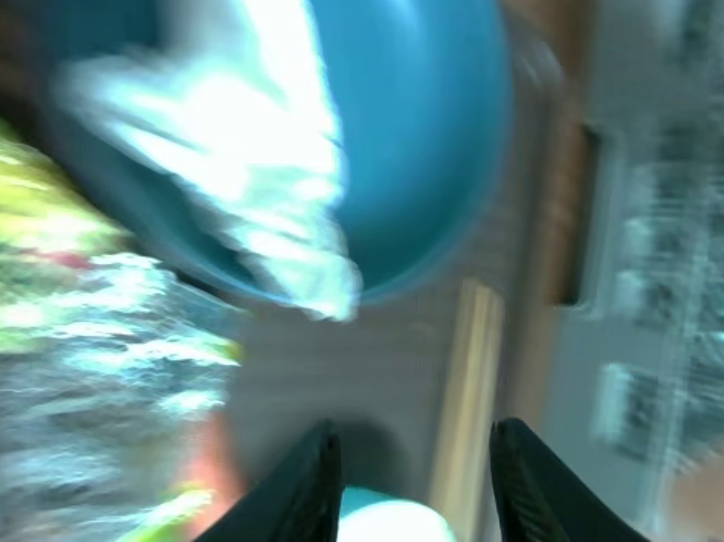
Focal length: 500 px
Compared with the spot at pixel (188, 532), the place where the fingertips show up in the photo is higher.
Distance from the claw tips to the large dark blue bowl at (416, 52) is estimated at 0.228 m.
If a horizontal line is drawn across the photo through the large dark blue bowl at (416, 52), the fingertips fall below it.
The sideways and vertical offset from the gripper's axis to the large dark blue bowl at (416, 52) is 0.001 m left and 0.059 m up.
